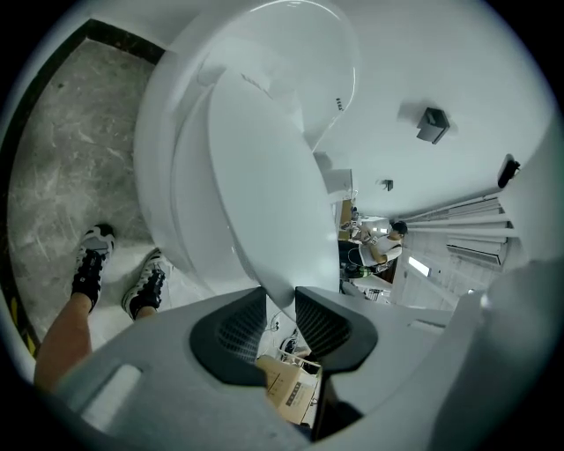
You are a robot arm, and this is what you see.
(1) what depth is the spot at (354,158) at
Give it in cm.
Solution: It's about 100.2 centimeters away.
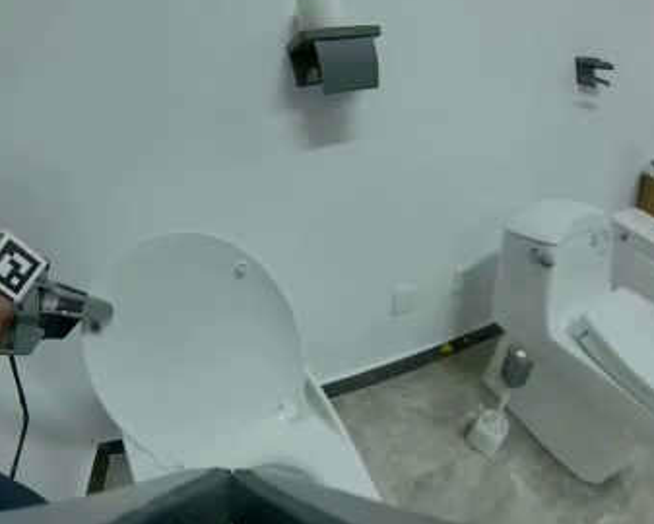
(2) what depth is the spot at (309,196) at
Give it in cm.
Solution: It's about 77.4 centimeters away.
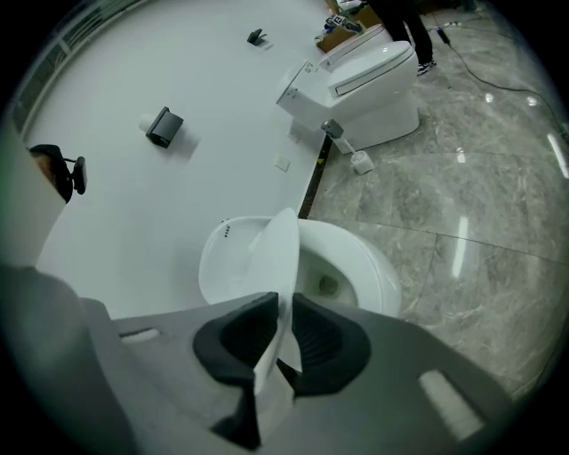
(3) what depth is the spot at (264,129) at
Give it in cm.
Solution: It's about 76.9 centimeters away.
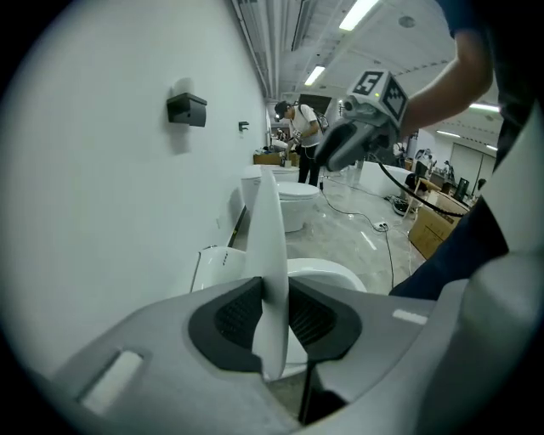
(4) what depth is the bowl near (321,273) at
Give it in cm.
Solution: It's about 46.4 centimeters away.
